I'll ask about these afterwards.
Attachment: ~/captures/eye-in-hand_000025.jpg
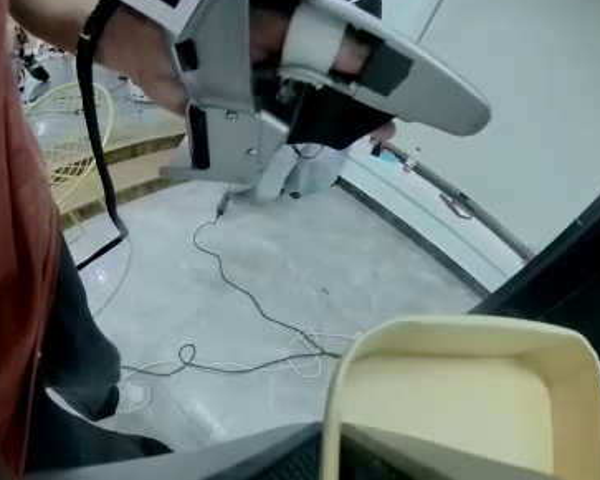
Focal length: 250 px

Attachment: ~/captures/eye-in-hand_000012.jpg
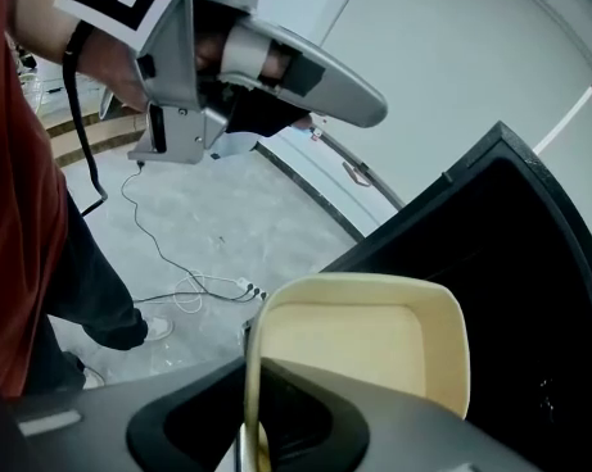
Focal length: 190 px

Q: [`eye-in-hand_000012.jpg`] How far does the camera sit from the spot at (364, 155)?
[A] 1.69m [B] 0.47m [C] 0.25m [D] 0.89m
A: [A] 1.69m
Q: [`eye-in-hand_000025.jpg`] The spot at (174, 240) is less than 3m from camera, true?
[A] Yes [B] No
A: [A] Yes
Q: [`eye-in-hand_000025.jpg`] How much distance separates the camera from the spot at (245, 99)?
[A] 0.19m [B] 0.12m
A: [B] 0.12m
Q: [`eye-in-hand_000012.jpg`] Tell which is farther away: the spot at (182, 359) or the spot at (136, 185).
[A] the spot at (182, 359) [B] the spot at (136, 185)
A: [B] the spot at (136, 185)
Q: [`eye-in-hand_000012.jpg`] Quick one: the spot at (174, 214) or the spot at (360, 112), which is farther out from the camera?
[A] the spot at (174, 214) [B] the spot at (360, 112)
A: [A] the spot at (174, 214)
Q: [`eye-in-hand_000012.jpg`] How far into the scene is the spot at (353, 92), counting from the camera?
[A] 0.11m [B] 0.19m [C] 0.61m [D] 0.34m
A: [A] 0.11m
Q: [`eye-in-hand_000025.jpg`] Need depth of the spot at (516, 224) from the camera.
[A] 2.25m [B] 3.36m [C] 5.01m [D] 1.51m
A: [D] 1.51m
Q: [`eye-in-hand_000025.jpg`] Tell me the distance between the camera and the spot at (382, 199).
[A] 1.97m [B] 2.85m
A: [A] 1.97m
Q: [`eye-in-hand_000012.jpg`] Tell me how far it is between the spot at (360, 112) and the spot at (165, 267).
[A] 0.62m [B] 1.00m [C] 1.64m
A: [B] 1.00m
